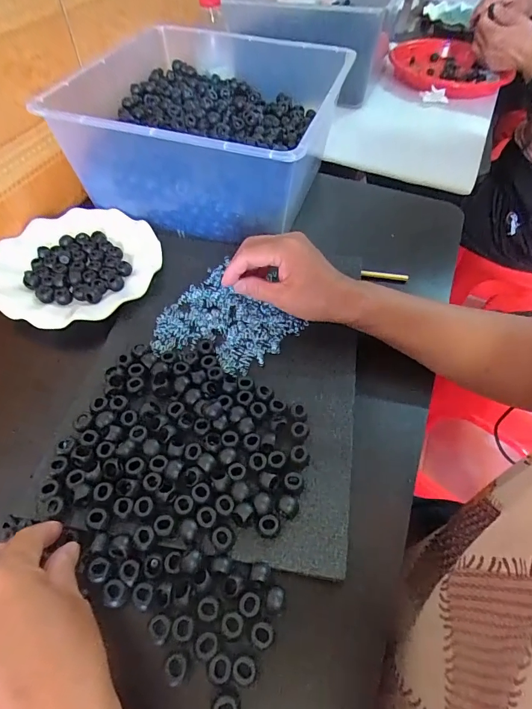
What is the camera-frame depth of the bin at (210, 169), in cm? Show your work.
Opposite edges: (28, 107), (324, 149)
True size across the view ~ 40.8 cm
Size in pixels = sqrt((324 - 28)**2 + (149 - 107)**2) = 299 px
Focal length ~ 400 px
Distance from the camera = focal length * true size / size in pixels = 400 * 40.8 / 299 = 54.6 cm
